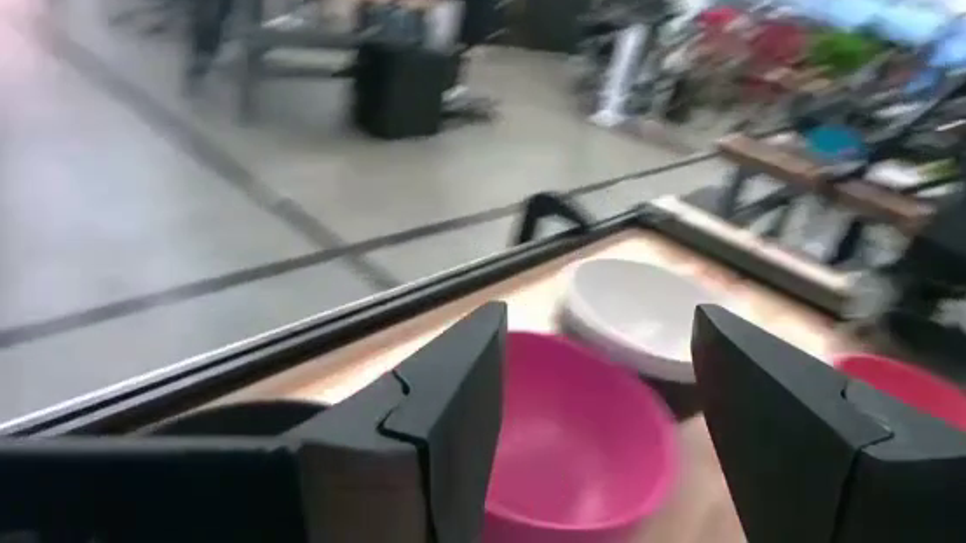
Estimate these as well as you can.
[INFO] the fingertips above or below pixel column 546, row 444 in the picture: Above
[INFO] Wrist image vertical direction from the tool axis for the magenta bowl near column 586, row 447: Down
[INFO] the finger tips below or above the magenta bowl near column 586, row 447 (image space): Above
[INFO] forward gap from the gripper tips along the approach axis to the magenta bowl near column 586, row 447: 20.6 cm
